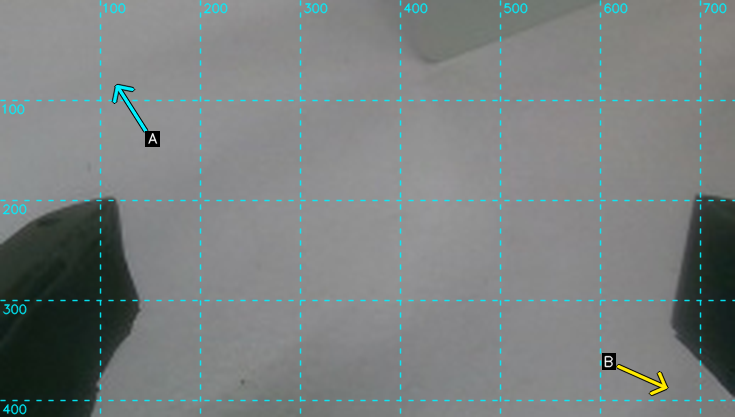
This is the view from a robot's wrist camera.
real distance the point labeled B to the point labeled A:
17 cm
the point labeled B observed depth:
15 cm
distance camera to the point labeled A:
19 cm
